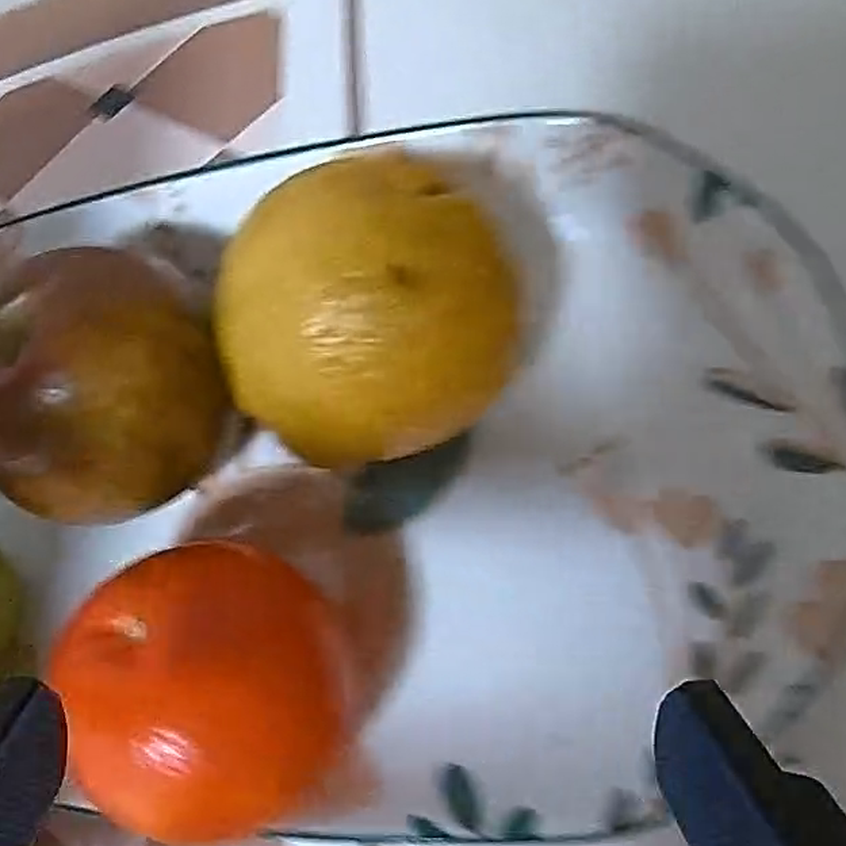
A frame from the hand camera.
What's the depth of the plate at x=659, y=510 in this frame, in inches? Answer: About 7 in
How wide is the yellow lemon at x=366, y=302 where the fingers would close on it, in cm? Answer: About 6 cm
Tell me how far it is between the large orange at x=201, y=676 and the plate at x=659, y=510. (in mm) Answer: About 103 mm
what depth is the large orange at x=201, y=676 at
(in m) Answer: About 0.15 m
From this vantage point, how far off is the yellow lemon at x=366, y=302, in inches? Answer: About 6 in
